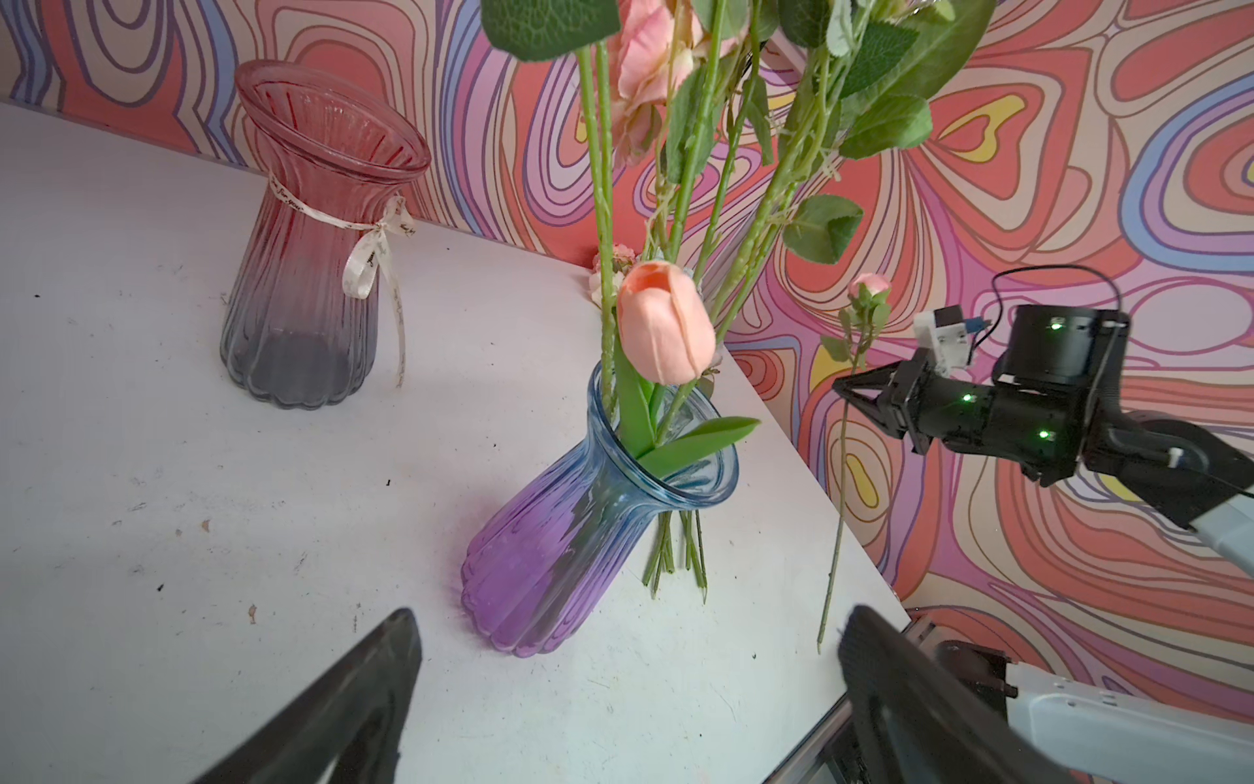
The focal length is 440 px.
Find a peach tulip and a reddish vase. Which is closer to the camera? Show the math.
Peach tulip: at (663, 322), depth ≈ 14.5 cm
Reddish vase: at (350, 159), depth ≈ 24.6 cm
Comparison: 14.5 < 24.6
Closer: peach tulip
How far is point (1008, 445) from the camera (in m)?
0.380
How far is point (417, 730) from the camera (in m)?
0.276
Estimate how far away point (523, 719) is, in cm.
31.1
